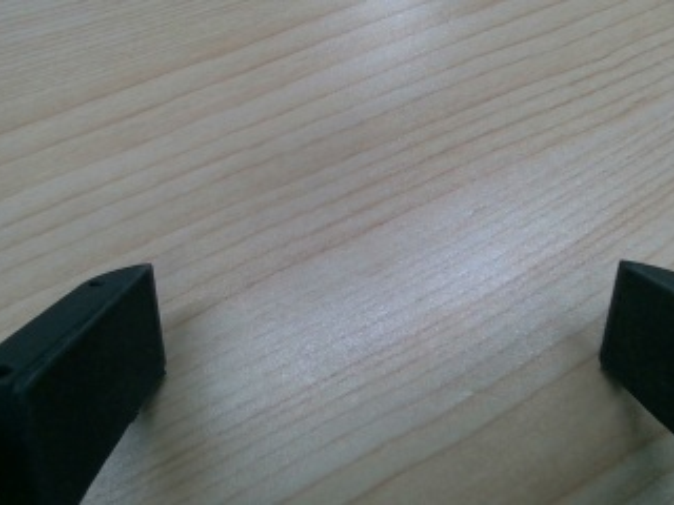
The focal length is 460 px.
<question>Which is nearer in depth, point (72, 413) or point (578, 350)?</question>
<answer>point (72, 413)</answer>
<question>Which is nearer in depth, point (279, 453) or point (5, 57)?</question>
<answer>point (279, 453)</answer>
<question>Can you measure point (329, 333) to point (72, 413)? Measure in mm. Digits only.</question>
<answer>52</answer>
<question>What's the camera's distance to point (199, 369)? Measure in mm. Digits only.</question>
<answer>96</answer>
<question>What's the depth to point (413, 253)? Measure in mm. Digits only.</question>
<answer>108</answer>
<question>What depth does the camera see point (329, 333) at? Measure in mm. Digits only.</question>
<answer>100</answer>
